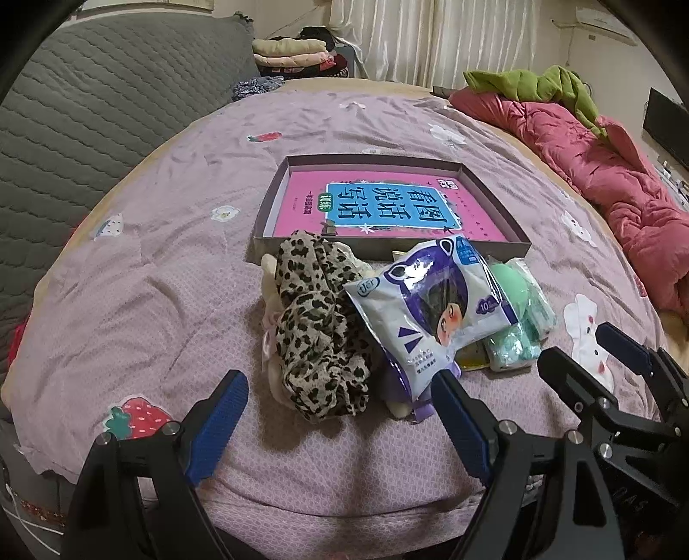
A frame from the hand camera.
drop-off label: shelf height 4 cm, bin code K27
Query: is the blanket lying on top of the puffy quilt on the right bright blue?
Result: No, that blanket is green.
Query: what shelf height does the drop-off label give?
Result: 4 cm
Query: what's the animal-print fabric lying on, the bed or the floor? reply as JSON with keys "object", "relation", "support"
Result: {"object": "animal-print fabric", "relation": "on", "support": "bed"}
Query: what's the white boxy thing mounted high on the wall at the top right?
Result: It's a wall-mounted air conditioner.
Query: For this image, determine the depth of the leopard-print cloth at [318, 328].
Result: 13.2 centimeters
